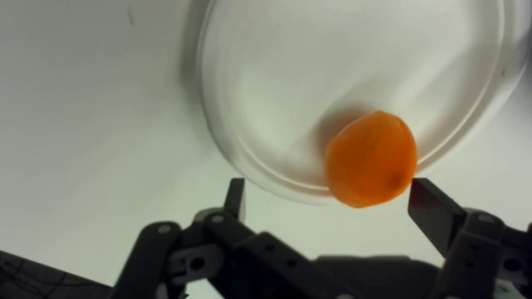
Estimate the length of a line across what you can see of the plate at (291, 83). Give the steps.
True size ≈ 18.1 cm
Opposite edges: (203, 102), (504, 102)
Size in pixels = 504 - 203 = 301 px
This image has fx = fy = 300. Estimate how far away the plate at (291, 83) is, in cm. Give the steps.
Distance = focal length × true size / size in pixels = 300 × 18.1 / 301 = 18.0 cm
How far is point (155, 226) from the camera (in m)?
0.107
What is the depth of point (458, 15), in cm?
16.2
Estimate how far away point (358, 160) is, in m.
0.168
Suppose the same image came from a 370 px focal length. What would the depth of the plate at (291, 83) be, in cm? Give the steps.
Distance = focal length × true size / size in pixels = 370 × 18.1 / 301 = 22.2 cm
